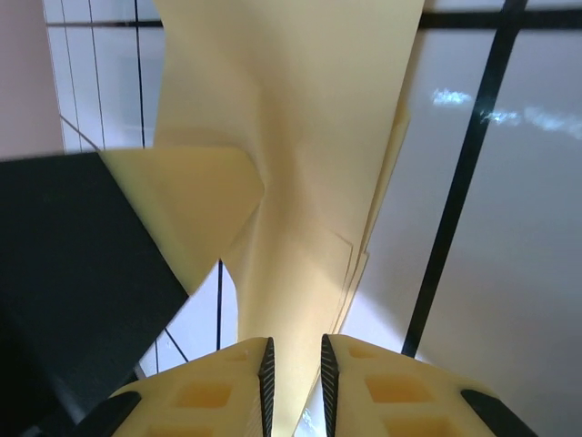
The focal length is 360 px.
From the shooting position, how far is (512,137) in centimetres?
6.7

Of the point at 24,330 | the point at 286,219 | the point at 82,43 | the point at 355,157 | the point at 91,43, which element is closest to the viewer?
the point at 24,330

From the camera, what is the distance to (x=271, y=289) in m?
0.135

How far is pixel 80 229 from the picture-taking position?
0.071 m

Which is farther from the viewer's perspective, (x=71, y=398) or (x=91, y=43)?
(x=91, y=43)

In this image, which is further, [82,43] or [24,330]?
[82,43]

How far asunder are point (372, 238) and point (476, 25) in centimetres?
5.4

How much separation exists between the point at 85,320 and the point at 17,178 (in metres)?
0.030

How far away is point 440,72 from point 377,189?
3.1cm

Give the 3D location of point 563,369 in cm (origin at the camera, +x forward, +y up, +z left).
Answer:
(6.8, -2.8, -5.2)

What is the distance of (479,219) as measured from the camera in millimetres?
75

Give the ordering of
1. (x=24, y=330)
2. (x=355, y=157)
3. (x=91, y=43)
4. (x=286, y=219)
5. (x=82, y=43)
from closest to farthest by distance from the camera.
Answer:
(x=24, y=330), (x=355, y=157), (x=286, y=219), (x=91, y=43), (x=82, y=43)

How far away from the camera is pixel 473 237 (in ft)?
0.252

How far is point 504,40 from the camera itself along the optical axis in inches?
2.58

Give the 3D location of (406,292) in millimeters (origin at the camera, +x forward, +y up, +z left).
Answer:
(93, -18, -30)

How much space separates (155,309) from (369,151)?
0.206ft

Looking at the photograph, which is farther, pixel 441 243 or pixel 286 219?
pixel 286 219

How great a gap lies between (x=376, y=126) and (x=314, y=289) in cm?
5.6

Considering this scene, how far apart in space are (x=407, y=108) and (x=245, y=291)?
0.313ft

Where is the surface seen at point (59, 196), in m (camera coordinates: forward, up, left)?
(0.070, 0.005, 0.045)

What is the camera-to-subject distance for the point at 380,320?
10.2cm

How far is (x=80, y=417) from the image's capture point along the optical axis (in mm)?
74

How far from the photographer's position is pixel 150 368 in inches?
12.89
